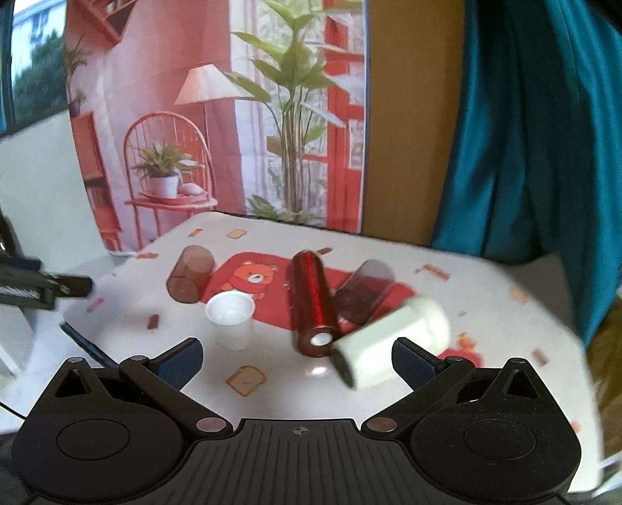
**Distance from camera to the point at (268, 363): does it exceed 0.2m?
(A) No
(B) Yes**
(B) Yes

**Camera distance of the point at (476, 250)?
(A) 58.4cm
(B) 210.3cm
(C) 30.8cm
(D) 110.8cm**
(A) 58.4cm

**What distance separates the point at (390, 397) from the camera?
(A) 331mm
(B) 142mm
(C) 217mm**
(A) 331mm

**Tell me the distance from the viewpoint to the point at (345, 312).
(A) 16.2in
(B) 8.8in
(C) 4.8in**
(A) 16.2in

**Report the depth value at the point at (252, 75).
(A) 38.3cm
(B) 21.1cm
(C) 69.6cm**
(C) 69.6cm

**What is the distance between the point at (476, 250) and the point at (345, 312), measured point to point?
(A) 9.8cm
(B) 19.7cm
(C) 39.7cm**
(C) 39.7cm

